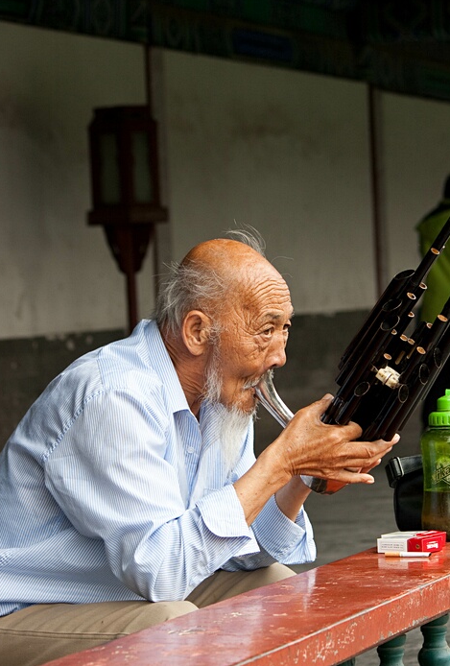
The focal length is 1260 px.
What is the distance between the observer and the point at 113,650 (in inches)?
72.6

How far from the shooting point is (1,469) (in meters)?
2.44

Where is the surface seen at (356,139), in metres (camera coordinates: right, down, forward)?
(1.33, -1.95, 12.68)

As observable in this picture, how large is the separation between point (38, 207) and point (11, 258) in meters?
0.46

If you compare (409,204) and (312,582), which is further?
(409,204)

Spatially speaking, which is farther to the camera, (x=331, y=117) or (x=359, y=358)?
(x=331, y=117)

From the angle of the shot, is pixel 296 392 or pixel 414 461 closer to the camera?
pixel 414 461

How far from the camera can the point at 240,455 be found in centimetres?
275

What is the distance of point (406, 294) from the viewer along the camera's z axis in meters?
2.42

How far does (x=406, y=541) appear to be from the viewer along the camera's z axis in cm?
246

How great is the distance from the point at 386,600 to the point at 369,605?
1.5 inches

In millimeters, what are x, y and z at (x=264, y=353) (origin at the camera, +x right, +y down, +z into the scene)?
(80, 42, 2555)

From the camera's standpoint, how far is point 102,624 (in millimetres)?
2287

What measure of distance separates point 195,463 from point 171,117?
7.78 m

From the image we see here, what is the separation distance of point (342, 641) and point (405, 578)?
1.12 ft

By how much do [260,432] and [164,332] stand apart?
313 inches

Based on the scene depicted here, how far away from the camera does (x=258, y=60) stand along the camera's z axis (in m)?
11.1

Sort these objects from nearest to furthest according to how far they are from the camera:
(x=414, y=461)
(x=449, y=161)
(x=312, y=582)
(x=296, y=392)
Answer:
(x=312, y=582)
(x=414, y=461)
(x=296, y=392)
(x=449, y=161)

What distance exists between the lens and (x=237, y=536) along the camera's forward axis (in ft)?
7.40

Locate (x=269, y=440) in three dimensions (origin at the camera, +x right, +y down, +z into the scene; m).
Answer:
(0.34, 0.82, 9.61)

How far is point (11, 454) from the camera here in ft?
7.95

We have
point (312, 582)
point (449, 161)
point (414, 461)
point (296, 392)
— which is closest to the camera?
point (312, 582)

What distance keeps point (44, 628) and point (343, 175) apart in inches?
414
